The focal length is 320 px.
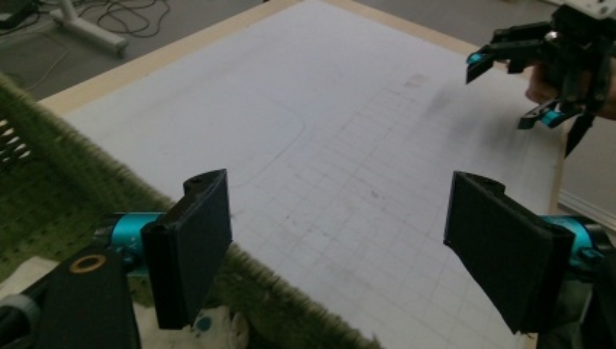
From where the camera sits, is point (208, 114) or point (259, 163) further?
point (208, 114)

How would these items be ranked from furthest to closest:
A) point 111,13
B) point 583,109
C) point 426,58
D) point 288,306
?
point 111,13, point 426,58, point 583,109, point 288,306

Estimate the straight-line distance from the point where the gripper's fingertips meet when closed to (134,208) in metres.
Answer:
0.14

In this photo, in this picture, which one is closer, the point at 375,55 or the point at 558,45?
the point at 558,45

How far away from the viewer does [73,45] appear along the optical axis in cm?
156.1

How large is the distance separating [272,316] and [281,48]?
43.3cm

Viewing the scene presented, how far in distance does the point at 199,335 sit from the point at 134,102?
0.975 feet

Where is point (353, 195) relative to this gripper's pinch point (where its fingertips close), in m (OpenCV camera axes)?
(0.038, 0.014, 0.214)

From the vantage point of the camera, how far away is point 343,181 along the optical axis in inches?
13.35

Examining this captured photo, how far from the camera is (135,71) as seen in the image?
441 millimetres

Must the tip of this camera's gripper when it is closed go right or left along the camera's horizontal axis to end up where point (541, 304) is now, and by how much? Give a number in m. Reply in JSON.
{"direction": "right", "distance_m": 0.041}

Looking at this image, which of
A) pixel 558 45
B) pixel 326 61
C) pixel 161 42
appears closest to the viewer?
pixel 558 45

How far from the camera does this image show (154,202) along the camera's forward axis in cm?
16.2

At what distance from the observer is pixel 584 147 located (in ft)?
4.60

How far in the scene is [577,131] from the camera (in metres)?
0.44

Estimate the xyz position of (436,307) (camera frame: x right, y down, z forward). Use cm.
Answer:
(10.7, 11.1, 26.1)

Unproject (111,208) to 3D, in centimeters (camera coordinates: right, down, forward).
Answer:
(-15.3, 2.6, 24.3)

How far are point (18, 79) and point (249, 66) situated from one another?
149.0cm

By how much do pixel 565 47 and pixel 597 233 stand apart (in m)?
0.38

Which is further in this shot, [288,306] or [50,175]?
[50,175]

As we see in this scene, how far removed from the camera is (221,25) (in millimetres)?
556

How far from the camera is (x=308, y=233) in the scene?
29.3 centimetres

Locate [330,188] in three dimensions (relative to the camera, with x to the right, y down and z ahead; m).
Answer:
(0.023, 0.014, 0.330)

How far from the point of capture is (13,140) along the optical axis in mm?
288

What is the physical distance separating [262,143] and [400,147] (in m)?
0.17

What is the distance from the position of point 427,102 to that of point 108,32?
170.2cm

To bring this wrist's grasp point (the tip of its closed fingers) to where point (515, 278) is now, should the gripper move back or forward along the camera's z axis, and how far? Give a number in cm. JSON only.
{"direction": "back", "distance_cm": 4.1}
